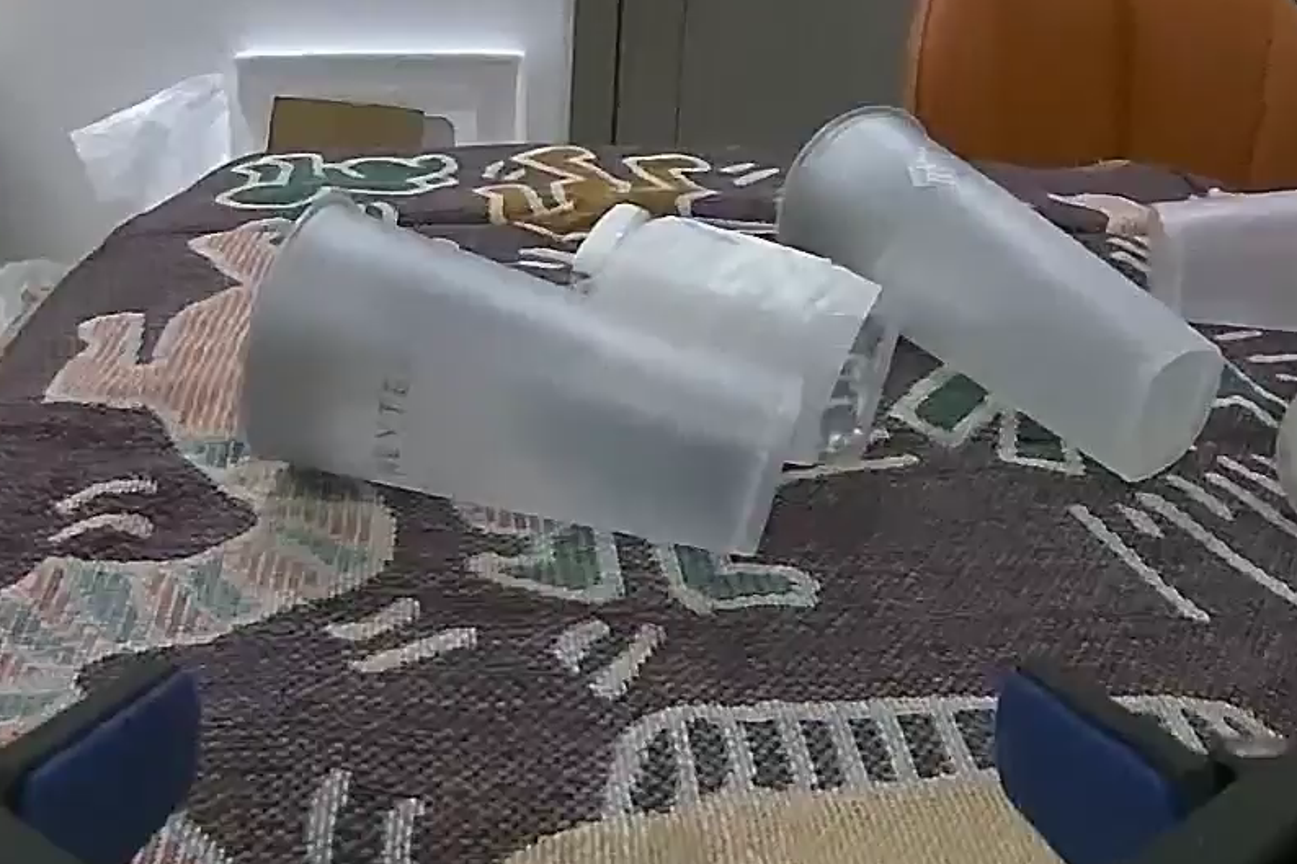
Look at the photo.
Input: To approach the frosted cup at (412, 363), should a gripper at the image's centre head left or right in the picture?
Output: left
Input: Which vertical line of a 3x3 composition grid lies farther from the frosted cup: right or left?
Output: right
